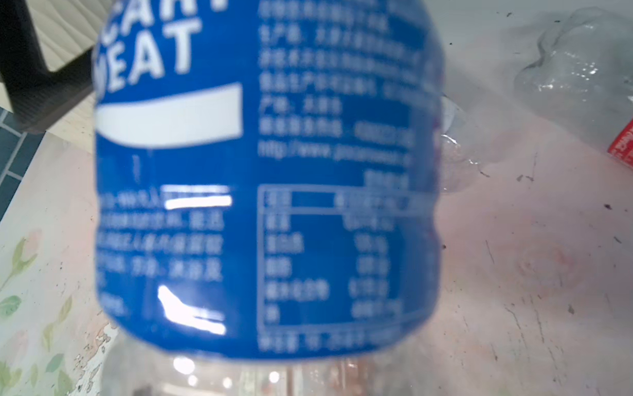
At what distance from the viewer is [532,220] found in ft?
0.849

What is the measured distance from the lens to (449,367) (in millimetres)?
239

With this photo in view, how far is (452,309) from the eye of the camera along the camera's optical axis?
251 mm

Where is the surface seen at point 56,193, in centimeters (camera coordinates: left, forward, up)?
(37.8, 45.1, 0.6)

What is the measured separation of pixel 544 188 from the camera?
26.4cm

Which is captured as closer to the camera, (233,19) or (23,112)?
(233,19)

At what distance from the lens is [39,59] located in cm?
10.5

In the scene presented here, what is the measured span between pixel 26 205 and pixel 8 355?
20.7 centimetres

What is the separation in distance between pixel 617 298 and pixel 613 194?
6.1cm

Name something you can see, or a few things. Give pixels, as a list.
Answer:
- blue label [266, 146]

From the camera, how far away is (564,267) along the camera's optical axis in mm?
243

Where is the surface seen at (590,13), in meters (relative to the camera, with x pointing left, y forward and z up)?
(-0.202, 0.303, 0.131)

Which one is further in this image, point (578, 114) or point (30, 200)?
point (30, 200)

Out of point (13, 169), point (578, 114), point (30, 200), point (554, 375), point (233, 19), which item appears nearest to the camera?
point (233, 19)

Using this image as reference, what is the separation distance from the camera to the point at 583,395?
0.217 meters

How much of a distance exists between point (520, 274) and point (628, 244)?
0.058 meters

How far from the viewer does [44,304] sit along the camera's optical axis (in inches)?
14.86

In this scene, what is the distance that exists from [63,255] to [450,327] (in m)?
0.437
